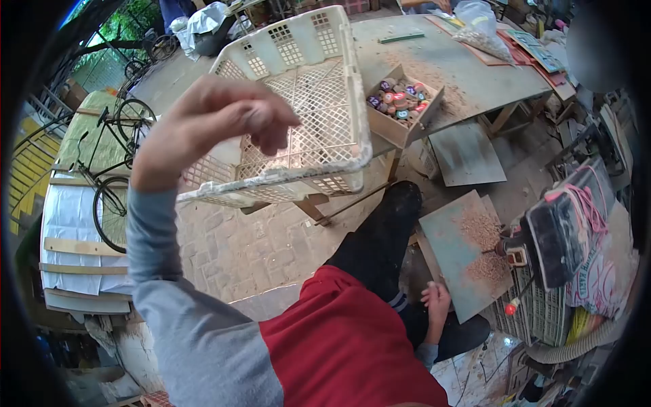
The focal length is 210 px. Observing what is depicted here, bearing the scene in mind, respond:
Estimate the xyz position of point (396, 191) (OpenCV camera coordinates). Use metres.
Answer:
(0.201, -0.034, 0.615)

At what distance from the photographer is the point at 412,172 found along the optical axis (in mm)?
1152

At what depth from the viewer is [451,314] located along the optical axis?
48.0 centimetres

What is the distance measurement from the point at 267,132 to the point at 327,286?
1.330 ft

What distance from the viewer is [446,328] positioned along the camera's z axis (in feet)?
1.545

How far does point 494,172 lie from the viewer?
76.3 cm

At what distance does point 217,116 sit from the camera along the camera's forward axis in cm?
10.8

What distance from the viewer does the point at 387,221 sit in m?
0.563

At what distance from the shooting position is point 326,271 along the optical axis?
0.519 metres

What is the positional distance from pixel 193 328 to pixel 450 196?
3.982ft

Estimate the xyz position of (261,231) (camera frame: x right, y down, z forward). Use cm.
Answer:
(-41.7, 17.2, 120.9)

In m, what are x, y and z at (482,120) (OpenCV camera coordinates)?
(0.844, -0.459, 0.862)

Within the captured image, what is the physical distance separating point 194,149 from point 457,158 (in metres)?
1.002

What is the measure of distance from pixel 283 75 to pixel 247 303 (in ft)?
3.796

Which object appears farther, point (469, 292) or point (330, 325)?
point (469, 292)

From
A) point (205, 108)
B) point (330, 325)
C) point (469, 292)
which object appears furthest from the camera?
point (469, 292)

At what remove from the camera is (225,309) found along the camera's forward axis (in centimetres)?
22.0

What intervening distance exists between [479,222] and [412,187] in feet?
0.818

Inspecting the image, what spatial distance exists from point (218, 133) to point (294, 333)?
0.190 metres

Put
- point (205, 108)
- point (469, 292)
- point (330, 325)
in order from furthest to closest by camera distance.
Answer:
point (469, 292) > point (330, 325) > point (205, 108)

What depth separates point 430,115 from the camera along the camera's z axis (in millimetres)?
424
